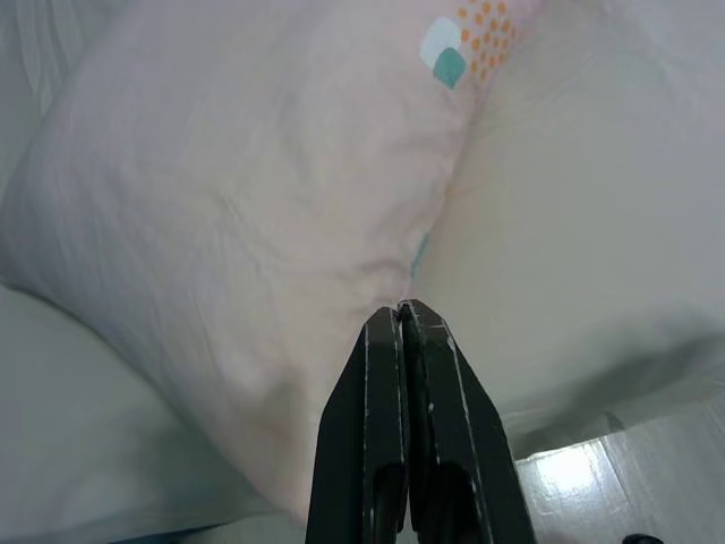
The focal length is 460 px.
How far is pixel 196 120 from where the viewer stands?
10.72 inches

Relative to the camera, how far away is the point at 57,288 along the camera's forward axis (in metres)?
0.306

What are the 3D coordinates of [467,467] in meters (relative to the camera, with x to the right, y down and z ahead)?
(0.015, 0.027, 0.064)

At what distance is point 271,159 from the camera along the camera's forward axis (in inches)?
10.03

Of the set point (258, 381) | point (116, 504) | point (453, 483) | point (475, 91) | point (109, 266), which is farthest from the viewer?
point (116, 504)

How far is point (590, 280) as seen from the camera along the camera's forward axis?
0.326 metres

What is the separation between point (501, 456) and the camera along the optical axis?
0.222ft

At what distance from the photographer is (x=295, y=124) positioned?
0.848ft

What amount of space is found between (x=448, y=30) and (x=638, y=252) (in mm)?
203

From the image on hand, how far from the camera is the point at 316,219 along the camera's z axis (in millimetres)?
249

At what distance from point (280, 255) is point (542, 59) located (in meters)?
0.294

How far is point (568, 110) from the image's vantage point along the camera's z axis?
1.196 feet

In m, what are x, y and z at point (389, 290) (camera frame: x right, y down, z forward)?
(0.016, 0.010, 0.267)

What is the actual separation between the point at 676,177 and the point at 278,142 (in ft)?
0.954

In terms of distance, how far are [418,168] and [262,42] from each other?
0.124 meters

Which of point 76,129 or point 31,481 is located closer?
point 76,129

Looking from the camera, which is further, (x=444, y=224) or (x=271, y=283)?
(x=444, y=224)
